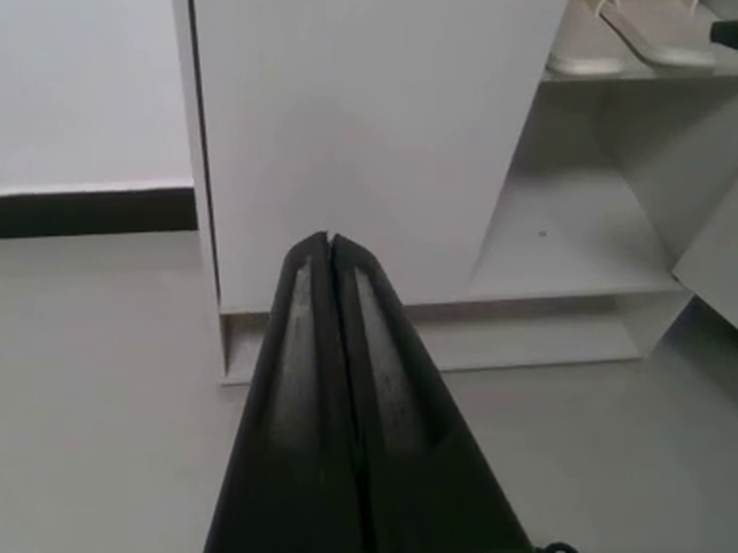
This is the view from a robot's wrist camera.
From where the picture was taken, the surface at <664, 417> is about 65.2 cm away.
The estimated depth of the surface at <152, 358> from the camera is 59.6 cm.
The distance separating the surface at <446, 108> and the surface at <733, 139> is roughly 25.8 cm.
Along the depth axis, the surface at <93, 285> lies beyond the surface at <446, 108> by 23.5 cm.
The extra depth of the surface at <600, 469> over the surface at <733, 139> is 8.4 cm.
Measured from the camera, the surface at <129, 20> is 52.8 cm away.
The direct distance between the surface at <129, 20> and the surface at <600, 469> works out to 58.9 cm.
